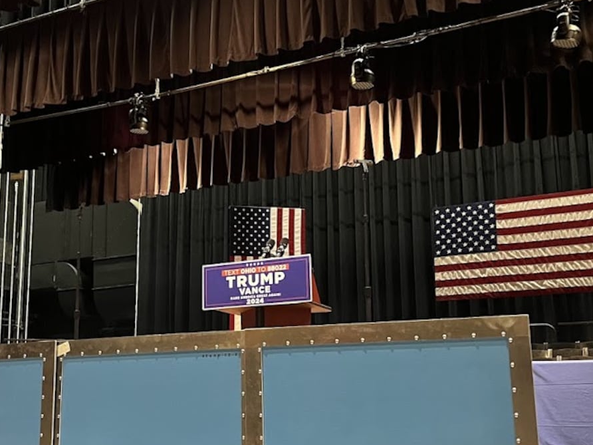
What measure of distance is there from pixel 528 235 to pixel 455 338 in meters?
8.02

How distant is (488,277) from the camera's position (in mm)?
9673

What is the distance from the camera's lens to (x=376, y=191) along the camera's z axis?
11421mm

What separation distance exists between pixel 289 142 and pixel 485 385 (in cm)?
666

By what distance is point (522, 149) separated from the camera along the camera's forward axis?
10591mm

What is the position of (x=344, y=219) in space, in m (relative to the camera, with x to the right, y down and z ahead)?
(0.74, -0.03, 11.58)

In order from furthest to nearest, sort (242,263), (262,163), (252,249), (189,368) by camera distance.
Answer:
(252,249) → (262,163) → (242,263) → (189,368)

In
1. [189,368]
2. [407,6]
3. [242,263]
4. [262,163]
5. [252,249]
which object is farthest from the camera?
[252,249]

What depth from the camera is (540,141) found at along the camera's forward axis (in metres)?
10.5

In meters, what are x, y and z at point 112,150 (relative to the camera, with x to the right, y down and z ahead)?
(-2.12, -0.83, 8.21)

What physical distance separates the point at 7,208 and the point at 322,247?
5457mm

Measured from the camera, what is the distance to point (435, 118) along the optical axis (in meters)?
7.38

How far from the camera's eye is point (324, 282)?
11.5 m

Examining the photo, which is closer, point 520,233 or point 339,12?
point 339,12

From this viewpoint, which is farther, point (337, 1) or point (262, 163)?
point (262, 163)

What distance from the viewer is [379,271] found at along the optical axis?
11.2 meters

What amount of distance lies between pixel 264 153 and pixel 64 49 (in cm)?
276

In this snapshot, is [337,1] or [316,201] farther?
[316,201]

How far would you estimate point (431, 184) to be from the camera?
11.0 meters

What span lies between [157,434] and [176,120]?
5.91 metres

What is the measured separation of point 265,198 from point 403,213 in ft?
7.96

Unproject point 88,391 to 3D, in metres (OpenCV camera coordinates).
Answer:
(-0.63, 0.51, 2.11)

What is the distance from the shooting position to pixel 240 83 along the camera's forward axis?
7.24m
